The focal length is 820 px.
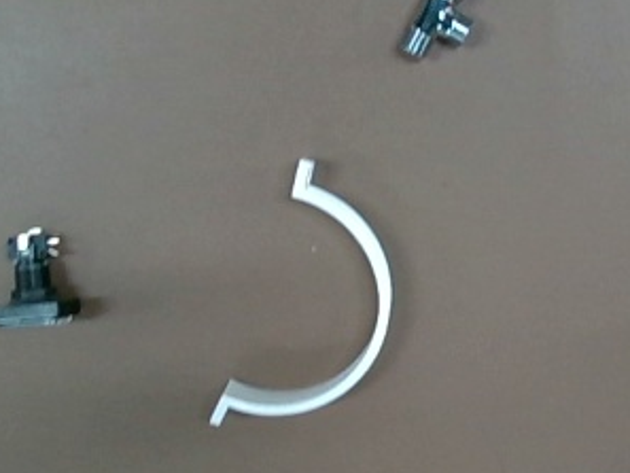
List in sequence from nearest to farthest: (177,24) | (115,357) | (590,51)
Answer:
(590,51), (177,24), (115,357)

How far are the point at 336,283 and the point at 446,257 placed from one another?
0.079 metres

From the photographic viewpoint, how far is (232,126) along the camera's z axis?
0.568 m

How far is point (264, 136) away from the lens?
0.566 meters

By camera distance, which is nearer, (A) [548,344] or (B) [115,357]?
(A) [548,344]

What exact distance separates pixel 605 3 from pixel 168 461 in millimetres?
443

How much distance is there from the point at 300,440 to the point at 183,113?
24.5cm

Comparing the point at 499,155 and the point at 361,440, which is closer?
the point at 499,155

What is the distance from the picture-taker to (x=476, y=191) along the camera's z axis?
553 millimetres

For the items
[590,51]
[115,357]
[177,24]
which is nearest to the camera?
[590,51]

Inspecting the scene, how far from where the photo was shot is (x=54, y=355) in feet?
2.011

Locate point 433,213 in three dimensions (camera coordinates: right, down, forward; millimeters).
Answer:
(82, -16, 559)

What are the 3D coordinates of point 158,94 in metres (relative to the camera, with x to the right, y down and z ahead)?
(-0.106, -0.097, 0.571)

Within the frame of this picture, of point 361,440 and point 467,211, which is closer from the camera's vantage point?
point 467,211

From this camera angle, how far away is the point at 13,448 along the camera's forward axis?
24.77 inches

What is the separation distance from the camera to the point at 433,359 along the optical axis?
576 millimetres

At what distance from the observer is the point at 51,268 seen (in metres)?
0.602

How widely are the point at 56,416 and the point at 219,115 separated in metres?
0.250

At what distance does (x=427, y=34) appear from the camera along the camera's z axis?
1.738ft

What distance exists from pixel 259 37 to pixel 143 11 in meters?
0.081

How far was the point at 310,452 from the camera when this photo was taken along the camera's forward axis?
59.9cm

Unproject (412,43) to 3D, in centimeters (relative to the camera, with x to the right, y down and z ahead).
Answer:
(6.4, -12.7, 53.1)

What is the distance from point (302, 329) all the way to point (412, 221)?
0.358 feet
